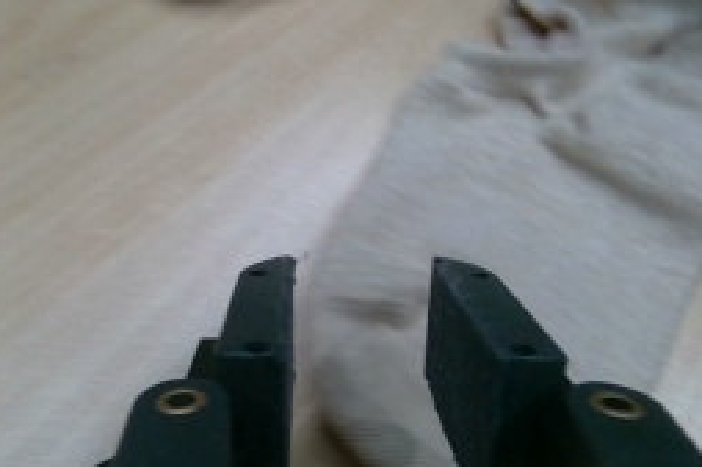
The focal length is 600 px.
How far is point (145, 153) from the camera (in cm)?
16.0
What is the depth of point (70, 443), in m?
0.12
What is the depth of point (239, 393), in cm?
7.6
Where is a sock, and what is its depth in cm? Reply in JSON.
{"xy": [559, 172], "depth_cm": 15.4}
